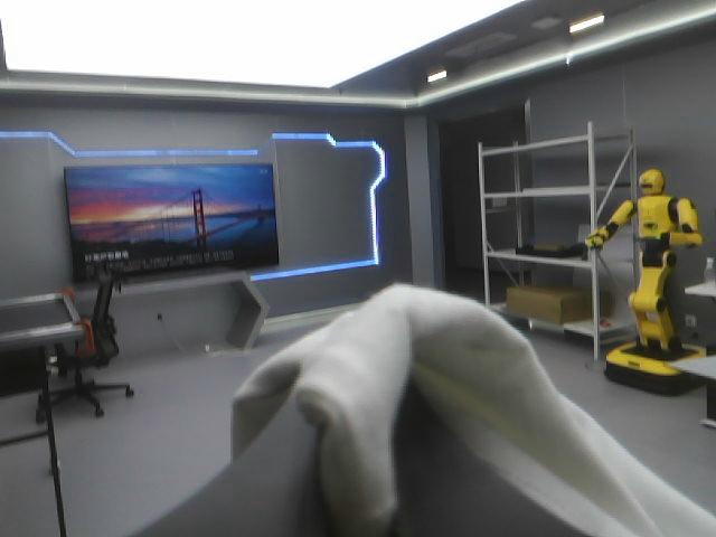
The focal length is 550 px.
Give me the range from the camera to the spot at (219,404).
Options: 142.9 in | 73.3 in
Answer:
142.9 in
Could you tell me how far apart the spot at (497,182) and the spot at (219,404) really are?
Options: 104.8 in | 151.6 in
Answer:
151.6 in
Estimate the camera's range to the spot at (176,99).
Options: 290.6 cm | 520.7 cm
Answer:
520.7 cm
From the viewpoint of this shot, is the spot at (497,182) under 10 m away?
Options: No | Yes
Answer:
Yes
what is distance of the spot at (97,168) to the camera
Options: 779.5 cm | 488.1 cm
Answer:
488.1 cm
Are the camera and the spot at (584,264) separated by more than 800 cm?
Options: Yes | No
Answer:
No
